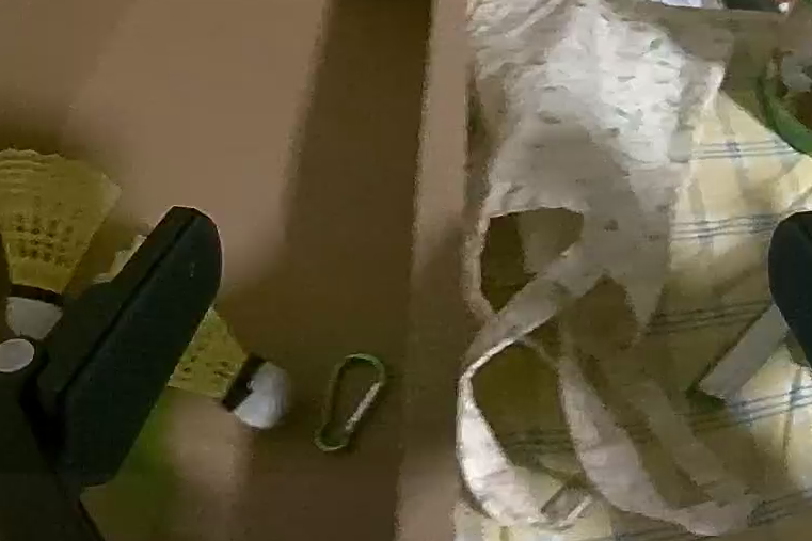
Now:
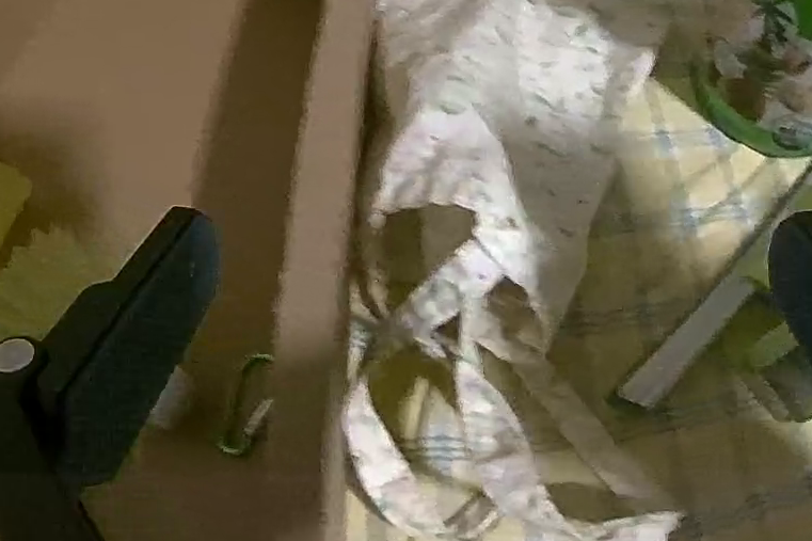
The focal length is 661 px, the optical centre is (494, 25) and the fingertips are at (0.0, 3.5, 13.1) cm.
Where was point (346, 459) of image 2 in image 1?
[451, 453]
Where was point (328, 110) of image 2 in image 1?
[440, 119]
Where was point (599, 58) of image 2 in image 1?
[672, 71]
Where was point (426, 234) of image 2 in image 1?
[528, 237]
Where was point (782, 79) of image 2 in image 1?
out of view
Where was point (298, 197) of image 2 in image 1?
[420, 203]
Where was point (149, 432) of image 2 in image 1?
[245, 431]
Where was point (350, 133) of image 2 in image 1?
[460, 142]
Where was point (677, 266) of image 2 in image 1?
[749, 269]
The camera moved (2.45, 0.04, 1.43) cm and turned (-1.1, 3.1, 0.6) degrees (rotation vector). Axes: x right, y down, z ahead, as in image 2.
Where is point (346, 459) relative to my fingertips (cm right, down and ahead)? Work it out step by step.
In image 1: (451, 453)
Lens distortion: too large to triangulate
Estimated depth ≈ 18.5 cm
Right of the camera ≈ -5.0 cm
Down from the camera ≈ 14.7 cm
From the fingertips = (right, down, depth) − fingertips = (-5.0, 14.7, 18.5) − (0.0, 3.5, 13.1) = (-5.0, 11.2, 5.4) cm
Is that point where the fingertips would close? no
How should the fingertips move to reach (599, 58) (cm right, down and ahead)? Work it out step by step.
In image 1: (672, 71)
Lens distortion: too large to triangulate
Estimated depth ≈ 35.5 cm
Right of the camera = (x − centre x) × depth ÷ focal length = (599 − 494) × 35.5 ÷ 661 = 5.6 cm
Down from the camera = (y − centre y) × depth ÷ focal length = (58 − 25) × 35.5 ÷ 661 = 1.8 cm
From the fingertips = (right, down, depth) − fingertips = (5.6, 1.8, 35.5) − (0.0, 3.5, 13.1) = (5.6, -1.7, 22.4) cm
Is that point where the fingertips would close? no
